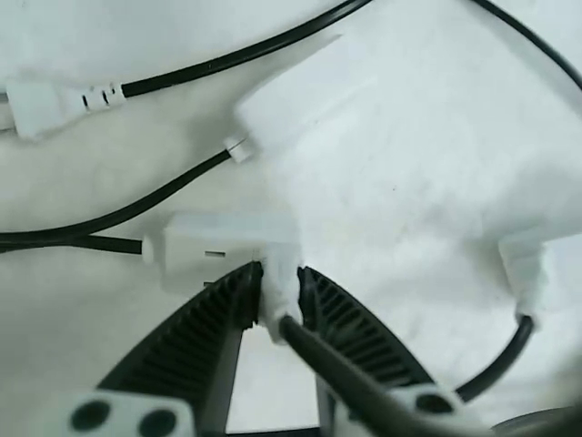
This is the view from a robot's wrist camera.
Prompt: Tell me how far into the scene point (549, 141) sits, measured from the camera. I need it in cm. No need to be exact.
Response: 16 centimetres

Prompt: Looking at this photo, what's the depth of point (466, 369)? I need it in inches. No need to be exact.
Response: 6 inches

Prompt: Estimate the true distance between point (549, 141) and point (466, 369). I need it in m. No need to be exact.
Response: 0.10 metres

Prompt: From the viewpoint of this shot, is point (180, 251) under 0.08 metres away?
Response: no

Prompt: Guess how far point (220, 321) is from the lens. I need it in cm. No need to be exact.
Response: 10 centimetres

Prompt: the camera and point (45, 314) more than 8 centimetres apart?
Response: yes

